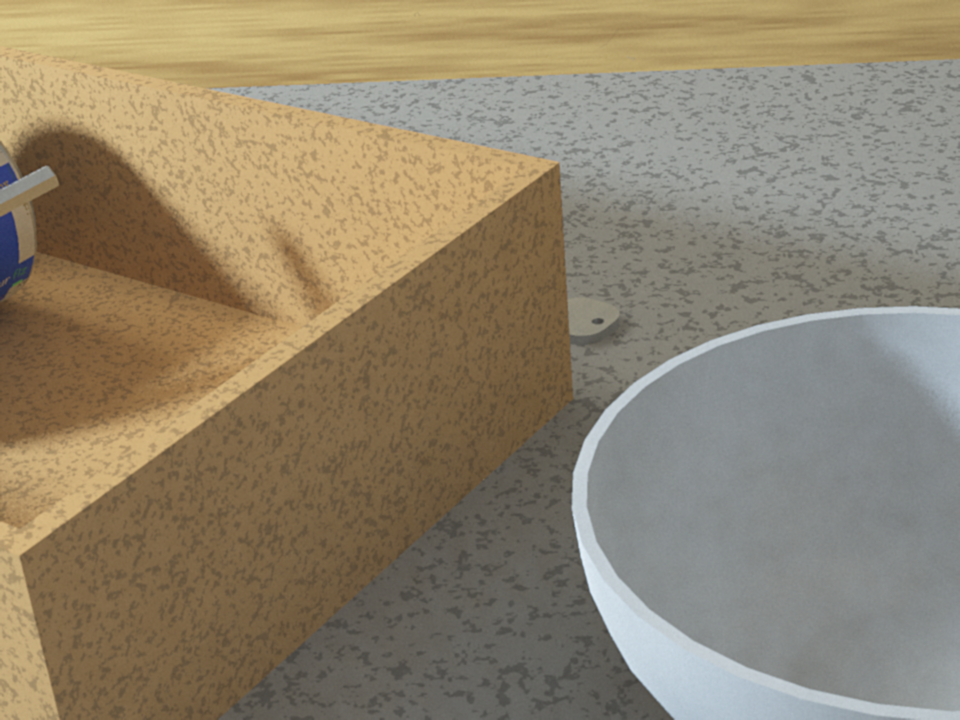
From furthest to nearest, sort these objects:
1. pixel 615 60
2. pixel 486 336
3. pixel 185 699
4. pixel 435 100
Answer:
pixel 615 60 → pixel 435 100 → pixel 486 336 → pixel 185 699

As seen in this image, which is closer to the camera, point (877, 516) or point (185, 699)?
point (185, 699)

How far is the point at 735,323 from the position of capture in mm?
575

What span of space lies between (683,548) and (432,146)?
145 mm

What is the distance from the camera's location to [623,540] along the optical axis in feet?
1.386

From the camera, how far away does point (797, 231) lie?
624 mm

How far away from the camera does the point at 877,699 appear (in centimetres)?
41.9

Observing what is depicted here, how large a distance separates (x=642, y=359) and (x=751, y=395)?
109mm

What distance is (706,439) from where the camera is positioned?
1.473 ft

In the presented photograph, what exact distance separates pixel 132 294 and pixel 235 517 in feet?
0.682

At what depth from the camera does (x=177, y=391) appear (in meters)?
0.559

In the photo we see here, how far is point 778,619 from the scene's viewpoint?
1.451ft

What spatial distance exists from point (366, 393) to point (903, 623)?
138 millimetres

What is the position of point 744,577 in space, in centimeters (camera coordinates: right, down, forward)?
(6.3, 5.1, 44.6)

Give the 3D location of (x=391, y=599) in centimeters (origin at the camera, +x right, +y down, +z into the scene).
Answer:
(-2.2, 6.0, 46.9)

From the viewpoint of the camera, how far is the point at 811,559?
1.488 ft

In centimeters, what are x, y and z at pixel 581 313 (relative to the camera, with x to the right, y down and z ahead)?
(3.1, -1.4, 58.1)

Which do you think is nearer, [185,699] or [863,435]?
[185,699]

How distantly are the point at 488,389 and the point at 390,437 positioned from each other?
1.73 inches

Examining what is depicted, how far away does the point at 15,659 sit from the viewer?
0.388 m

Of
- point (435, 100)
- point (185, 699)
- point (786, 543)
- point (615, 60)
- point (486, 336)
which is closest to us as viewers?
point (185, 699)
